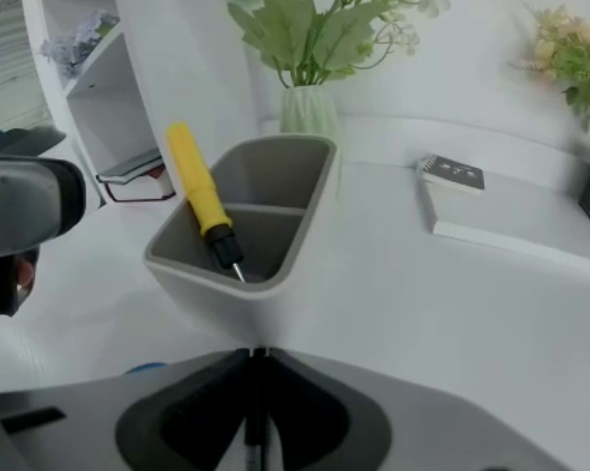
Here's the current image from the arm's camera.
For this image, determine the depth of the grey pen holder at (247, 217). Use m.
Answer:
0.130 m.
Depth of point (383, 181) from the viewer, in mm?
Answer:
302 mm or so.
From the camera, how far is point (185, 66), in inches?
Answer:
Depth: 8.5 in.
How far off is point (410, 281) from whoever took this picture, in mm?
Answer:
Maybe 155 mm.
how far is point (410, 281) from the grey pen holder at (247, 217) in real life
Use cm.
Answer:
It comes to 12.8 cm.
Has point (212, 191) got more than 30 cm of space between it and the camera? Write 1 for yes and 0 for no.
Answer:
0
